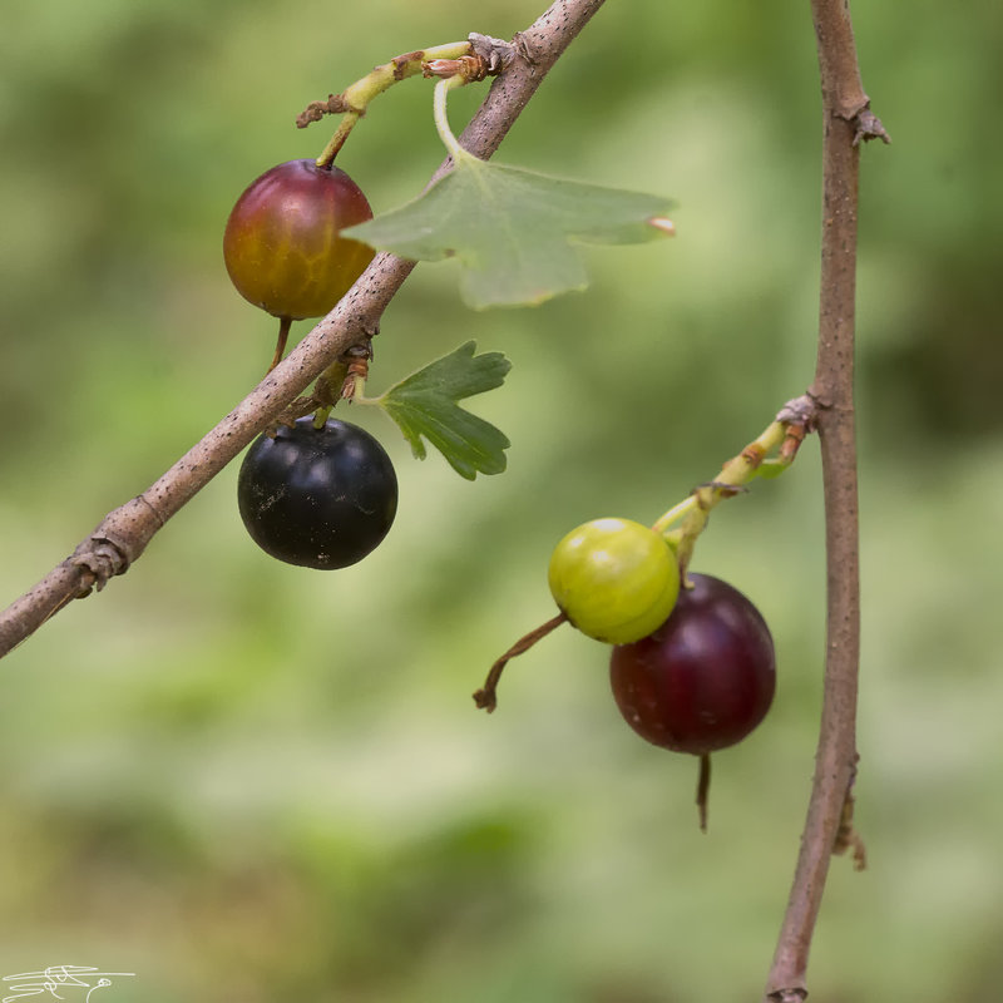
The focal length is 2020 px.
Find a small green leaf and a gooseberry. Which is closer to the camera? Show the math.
Small green leaf: pixel (513, 230), depth ~ 9.8 cm
Gooseberry: pixel (698, 671), depth ~ 11.8 cm
Compare the depths: 9.8 < 11.8
Closer: small green leaf
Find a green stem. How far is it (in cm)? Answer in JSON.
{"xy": [716, 493], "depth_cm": 11.8}
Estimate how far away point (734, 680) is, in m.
0.118
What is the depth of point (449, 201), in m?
0.099
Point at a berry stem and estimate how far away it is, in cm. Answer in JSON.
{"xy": [371, 90], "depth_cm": 10.9}
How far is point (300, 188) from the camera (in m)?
0.112
